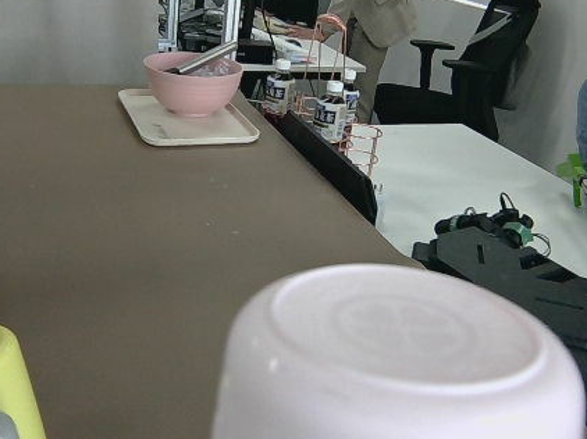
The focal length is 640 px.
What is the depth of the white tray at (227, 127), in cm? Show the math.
Real size ≈ 26.2 cm
Edges: (129, 113), (257, 136)
Size in the image = sqrt((257 - 129)^2 + (136 - 113)^2) = 130 px
Distance = focal length * real size / size in the image = 640 * 26.2 / 130 = 129.0 cm
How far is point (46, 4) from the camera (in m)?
1.89
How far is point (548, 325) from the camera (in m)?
0.70
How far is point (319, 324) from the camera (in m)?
0.10
